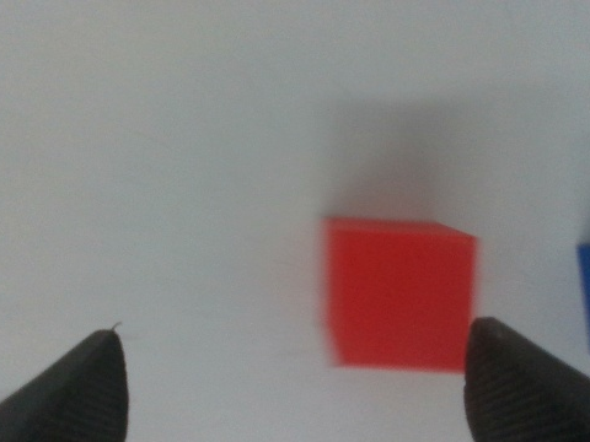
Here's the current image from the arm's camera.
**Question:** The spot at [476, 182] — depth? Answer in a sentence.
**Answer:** I'd say 0.246 m.

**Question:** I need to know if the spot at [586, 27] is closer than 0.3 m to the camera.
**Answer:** yes

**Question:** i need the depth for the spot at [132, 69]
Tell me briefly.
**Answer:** Depth: 0.241 m.

